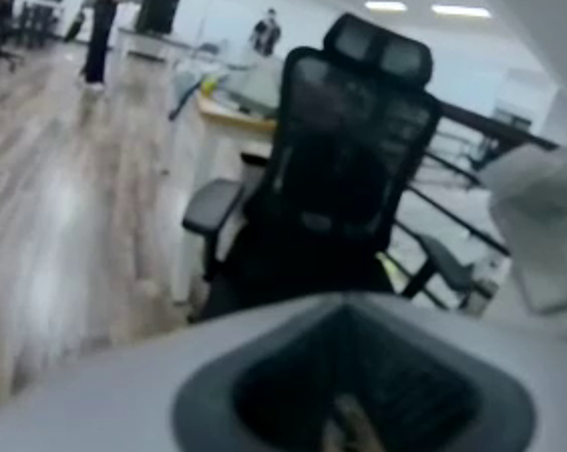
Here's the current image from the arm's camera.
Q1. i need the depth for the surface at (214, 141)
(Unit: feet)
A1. Approximately 2.8 ft.

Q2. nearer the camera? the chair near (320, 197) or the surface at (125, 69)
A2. The chair near (320, 197).

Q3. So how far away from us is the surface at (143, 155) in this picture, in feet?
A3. Approximately 6.9 ft.

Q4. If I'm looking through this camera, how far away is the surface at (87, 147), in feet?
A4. Approximately 6.3 ft.

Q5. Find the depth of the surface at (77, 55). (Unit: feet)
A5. Approximately 13.3 ft.

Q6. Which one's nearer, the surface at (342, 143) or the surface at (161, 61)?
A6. The surface at (342, 143).

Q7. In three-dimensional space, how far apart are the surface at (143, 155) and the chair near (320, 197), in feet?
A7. Approximately 5.5 ft.

